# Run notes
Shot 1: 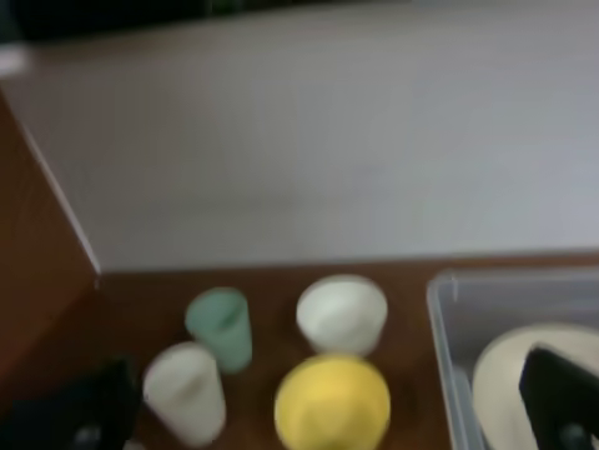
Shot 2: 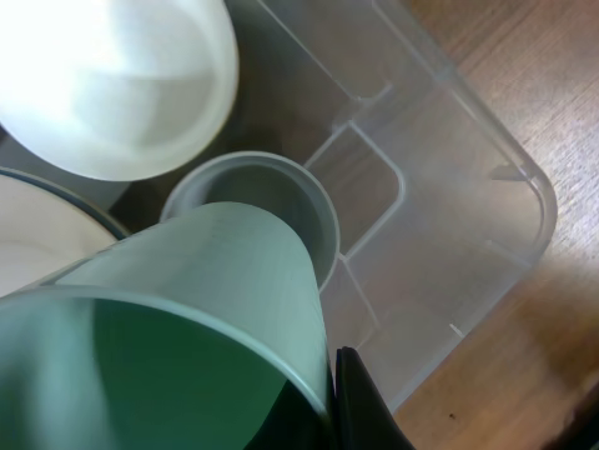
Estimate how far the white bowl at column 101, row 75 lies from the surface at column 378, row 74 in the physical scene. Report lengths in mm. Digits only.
172
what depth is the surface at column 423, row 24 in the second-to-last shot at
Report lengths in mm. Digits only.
504
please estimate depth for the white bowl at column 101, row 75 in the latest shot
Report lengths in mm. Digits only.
234
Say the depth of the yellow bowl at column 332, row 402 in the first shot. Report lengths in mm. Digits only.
467
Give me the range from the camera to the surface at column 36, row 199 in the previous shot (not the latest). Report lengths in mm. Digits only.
696
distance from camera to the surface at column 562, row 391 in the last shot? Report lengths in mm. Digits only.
348
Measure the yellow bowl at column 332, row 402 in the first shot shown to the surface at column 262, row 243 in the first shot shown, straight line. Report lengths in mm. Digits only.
326
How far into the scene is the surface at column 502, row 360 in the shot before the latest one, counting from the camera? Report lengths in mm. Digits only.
405
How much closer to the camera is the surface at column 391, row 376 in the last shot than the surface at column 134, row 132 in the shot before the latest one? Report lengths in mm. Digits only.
324
